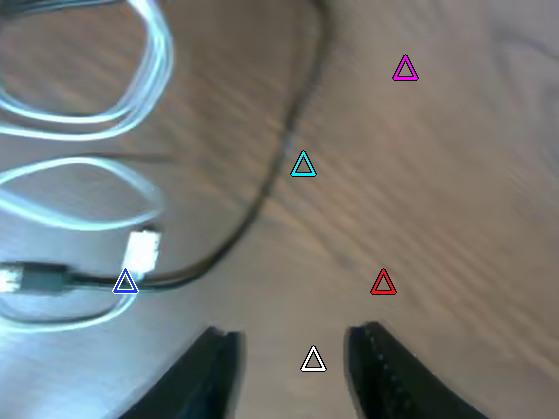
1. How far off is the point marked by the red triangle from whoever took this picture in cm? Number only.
32.2
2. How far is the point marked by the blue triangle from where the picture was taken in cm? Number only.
24.5
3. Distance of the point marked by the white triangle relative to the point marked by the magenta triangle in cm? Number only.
24.6
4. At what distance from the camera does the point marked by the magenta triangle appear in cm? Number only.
29.9
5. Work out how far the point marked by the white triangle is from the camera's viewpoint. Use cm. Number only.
30.7
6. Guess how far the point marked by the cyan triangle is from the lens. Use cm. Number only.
27.9
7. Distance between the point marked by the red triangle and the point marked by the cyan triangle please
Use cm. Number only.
12.7
